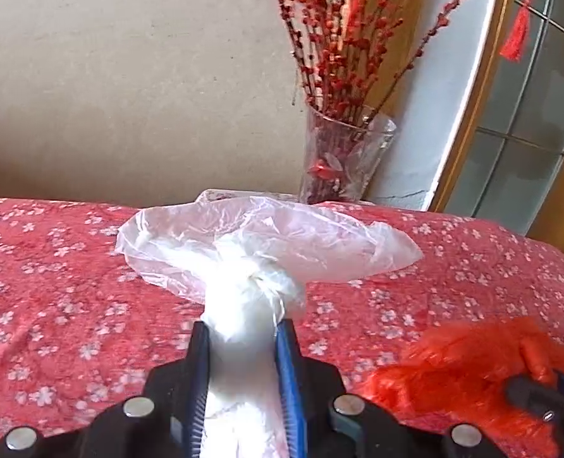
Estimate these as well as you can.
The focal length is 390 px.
For my depth test, please say which of pixel (x=138, y=345) and the white bag at (x=246, y=350) is the farther object.
That would be pixel (x=138, y=345).

How much more distant from the viewpoint is pixel (x=496, y=261) than pixel (x=327, y=373)?
About 24.3cm.

Which object lies further away from the lens, pixel (x=561, y=276) or pixel (x=307, y=144)?
The more distant is pixel (x=307, y=144).

Where along the depth axis is pixel (x=410, y=319), counting from the camera?
Looks like 26.1cm.

What distance separates pixel (x=361, y=156) from the camera?
Roughly 52.5cm.

